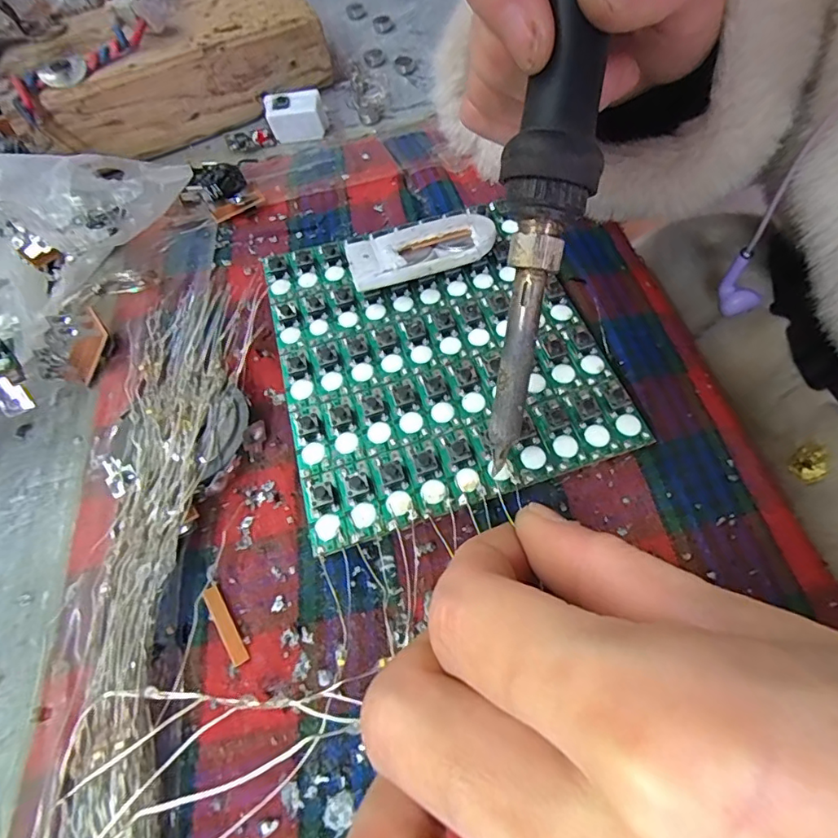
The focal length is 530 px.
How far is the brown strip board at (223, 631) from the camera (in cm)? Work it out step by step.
Edges: (206, 587), (243, 665)
Physical span ≈ 2.2 cm
Span in the image = sqrt((243 - 206)^2 + (665 - 587)^2) = 86 px
Distance from the camera = focal length * physical span / span in the image = 530 * 2.2 / 86 = 13.6 cm
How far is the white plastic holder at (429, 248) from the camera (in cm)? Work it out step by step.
Edges: (348, 269), (496, 230)
Physical span ≈ 5.2 cm
Span in the image = sqrt((496 - 348)^2 + (269 - 230)^2) = 153 px
Distance from the camera = focal length * physical span / span in the image = 530 * 5.2 / 153 = 18.0 cm
